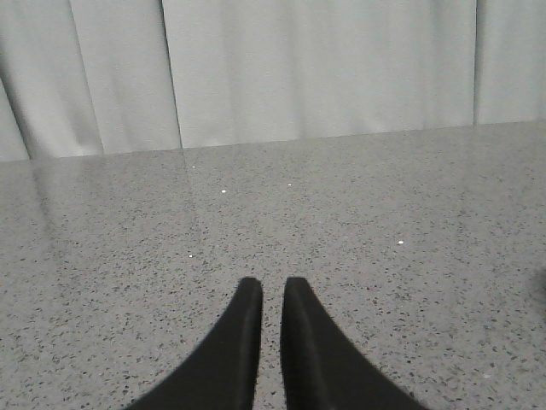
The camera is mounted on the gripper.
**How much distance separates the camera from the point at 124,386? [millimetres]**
219

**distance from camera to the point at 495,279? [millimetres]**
273

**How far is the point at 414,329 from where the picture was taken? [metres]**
0.238

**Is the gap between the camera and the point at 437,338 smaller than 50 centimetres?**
yes

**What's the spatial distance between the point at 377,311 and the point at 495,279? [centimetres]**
8.4

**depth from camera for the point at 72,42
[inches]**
23.1

